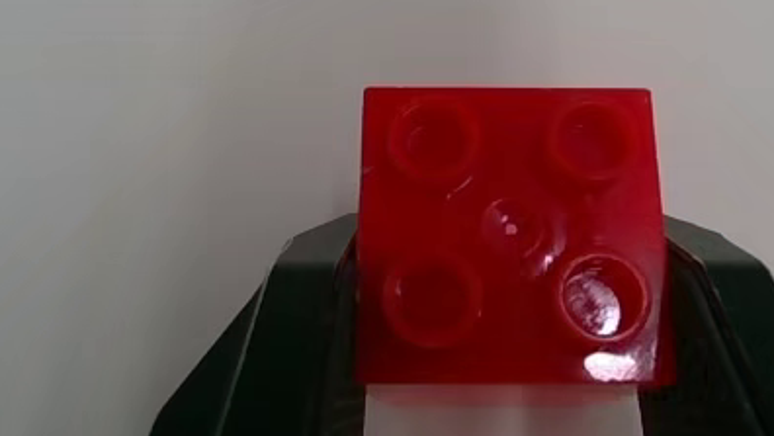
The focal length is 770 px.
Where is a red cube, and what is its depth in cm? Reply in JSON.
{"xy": [511, 241], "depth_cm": 7.8}
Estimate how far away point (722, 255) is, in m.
0.076
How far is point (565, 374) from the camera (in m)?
0.075
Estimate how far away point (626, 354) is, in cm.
7.5
